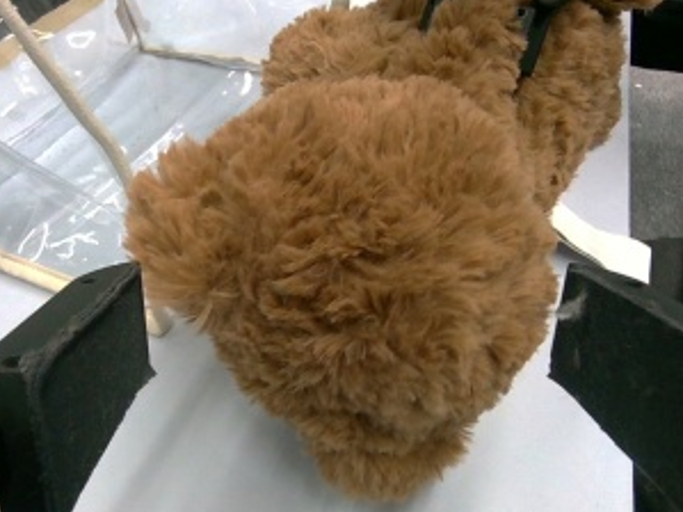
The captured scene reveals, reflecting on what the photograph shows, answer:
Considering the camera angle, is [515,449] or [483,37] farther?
[515,449]

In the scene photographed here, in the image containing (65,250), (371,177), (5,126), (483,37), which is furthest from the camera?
(5,126)

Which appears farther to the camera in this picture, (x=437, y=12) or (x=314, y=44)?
(x=314, y=44)

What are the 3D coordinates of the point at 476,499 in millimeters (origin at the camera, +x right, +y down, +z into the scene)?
(53, 96, 199)

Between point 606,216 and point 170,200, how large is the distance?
0.256m

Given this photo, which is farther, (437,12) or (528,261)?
(437,12)

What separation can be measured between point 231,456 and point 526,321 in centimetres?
13.5

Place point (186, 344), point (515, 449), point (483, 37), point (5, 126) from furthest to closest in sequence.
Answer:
point (5, 126), point (186, 344), point (515, 449), point (483, 37)

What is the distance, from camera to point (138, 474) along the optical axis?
203 mm

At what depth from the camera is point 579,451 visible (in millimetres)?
212

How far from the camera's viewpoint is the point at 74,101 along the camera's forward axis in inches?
6.92

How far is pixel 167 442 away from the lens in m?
0.212

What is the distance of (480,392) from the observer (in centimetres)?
14.7

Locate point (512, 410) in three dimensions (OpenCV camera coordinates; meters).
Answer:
(0.075, 0.068, 0.224)

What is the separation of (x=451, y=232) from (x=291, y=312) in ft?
0.160

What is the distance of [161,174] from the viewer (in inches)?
6.37

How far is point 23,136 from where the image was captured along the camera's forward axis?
354mm

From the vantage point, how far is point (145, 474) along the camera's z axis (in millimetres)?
203

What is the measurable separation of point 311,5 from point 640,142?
1242mm

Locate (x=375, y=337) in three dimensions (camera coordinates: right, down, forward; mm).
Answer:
(9, 22, 135)

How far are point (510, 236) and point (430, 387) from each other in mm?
47

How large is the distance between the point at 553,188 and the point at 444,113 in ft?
0.267

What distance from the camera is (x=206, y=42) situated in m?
0.432
